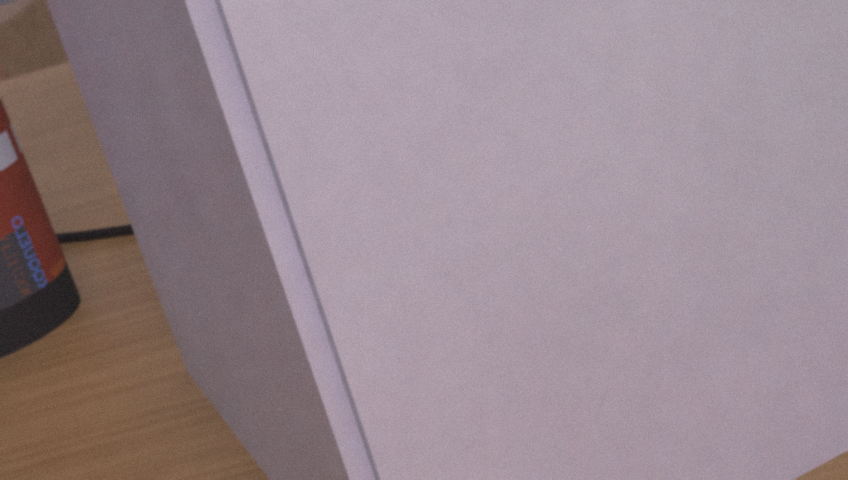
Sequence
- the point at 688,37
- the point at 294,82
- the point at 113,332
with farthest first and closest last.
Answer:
the point at 113,332
the point at 688,37
the point at 294,82

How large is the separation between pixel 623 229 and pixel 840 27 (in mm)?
54

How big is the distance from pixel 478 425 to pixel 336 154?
0.05m

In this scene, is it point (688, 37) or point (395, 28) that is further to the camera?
point (688, 37)

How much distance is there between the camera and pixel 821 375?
0.25m

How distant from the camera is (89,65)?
0.32m

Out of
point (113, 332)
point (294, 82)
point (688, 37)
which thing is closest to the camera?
point (294, 82)

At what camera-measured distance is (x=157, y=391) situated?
37.6 centimetres

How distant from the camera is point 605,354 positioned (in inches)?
9.00

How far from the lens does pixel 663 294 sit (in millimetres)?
231

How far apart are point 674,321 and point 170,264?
139 millimetres

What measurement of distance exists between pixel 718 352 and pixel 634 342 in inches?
0.71

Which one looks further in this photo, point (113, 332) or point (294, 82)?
point (113, 332)

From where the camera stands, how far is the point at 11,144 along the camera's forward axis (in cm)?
44.2

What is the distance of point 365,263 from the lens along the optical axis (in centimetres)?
20.7

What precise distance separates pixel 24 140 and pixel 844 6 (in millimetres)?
623

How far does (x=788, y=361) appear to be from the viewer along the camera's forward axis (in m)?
0.24

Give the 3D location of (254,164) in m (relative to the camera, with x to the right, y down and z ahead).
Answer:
(-0.025, -0.011, 0.200)

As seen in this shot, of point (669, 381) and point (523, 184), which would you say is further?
point (669, 381)

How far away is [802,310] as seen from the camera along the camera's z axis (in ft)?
0.80

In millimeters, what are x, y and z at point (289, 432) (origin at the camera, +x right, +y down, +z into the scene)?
(-26, 37, 256)

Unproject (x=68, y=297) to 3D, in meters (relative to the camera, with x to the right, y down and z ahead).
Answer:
(-0.122, 0.020, 0.458)
